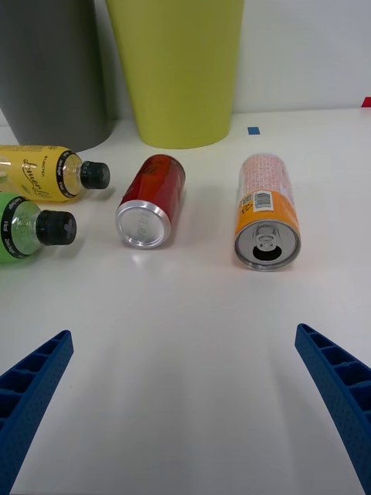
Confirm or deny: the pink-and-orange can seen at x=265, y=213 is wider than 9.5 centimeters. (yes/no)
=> no
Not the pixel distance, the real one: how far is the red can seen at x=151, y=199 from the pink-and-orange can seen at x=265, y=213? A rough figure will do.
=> 10 centimeters
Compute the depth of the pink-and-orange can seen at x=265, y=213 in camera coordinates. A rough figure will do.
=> 23 centimeters
